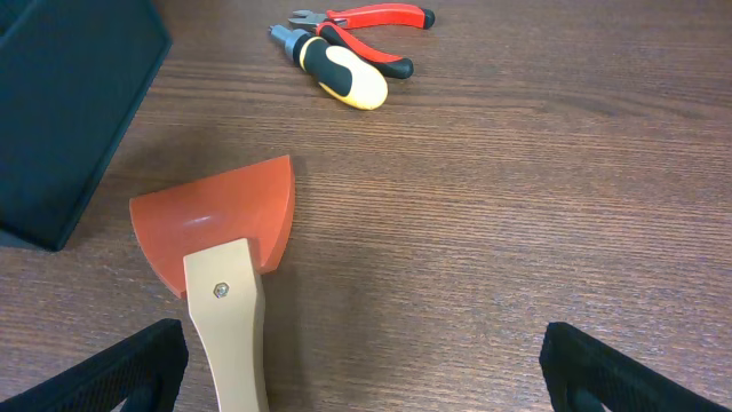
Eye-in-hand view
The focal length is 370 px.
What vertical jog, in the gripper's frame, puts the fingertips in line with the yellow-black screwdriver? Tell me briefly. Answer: Around 4.8 cm up, I think.
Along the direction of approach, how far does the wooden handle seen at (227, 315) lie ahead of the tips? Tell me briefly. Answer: Still 6.4 cm.
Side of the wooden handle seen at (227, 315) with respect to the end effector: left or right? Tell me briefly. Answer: Left, no doubt.
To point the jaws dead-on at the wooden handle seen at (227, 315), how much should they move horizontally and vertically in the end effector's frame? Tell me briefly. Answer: You'd move 6.4 cm to the left and 4.8 cm down.
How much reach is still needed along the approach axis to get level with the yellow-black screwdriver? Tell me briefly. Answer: The yellow-black screwdriver: 16.9 cm.
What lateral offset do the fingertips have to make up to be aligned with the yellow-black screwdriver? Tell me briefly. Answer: It comes to 1.1 cm to the left.
